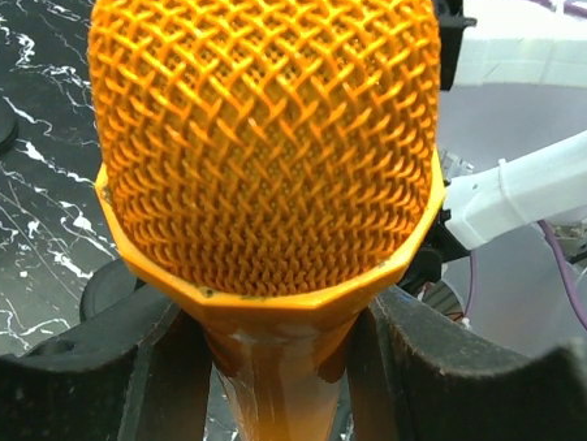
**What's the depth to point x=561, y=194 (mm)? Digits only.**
470

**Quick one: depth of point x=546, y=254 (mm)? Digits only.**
792

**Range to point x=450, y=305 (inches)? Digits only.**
26.1

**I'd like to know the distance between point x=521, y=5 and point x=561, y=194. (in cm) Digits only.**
18.5

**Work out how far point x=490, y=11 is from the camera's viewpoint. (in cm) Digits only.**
36.7

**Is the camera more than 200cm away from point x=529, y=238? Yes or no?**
No.

